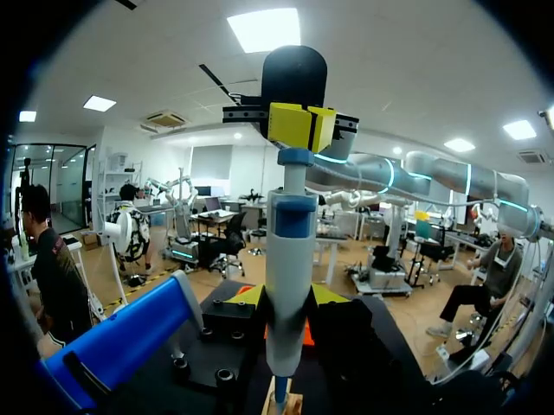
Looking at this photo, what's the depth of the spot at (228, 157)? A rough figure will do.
17 feet.
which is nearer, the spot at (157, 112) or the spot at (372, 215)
The spot at (157, 112).
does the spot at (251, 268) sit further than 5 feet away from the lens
Yes.
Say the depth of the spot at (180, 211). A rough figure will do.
8 feet.
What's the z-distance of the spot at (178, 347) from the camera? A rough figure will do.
1 foot.
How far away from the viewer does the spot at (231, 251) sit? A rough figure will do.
7 feet.
